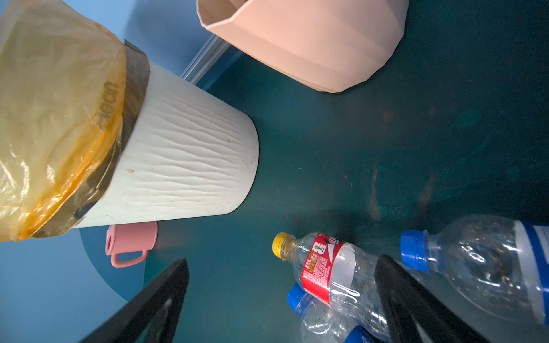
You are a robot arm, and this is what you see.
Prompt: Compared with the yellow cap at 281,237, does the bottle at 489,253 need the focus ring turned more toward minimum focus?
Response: yes

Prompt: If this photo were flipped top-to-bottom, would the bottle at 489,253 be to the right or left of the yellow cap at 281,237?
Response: right

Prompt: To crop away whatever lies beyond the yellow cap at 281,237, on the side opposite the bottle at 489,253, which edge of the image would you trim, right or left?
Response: left

